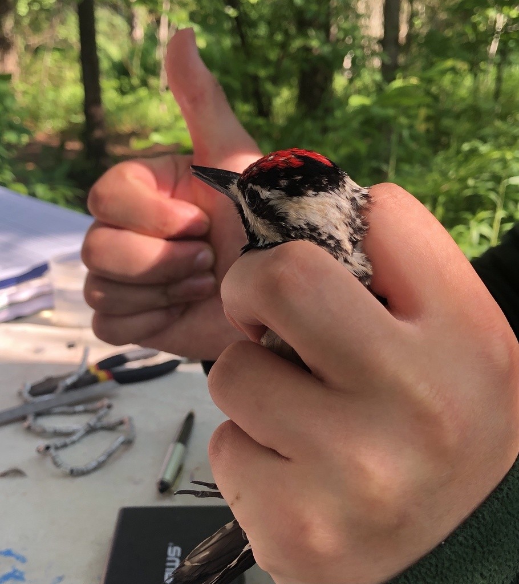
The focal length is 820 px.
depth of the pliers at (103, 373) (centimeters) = 74.2
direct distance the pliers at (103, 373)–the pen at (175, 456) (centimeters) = 13.3
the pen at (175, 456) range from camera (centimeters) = 64.8
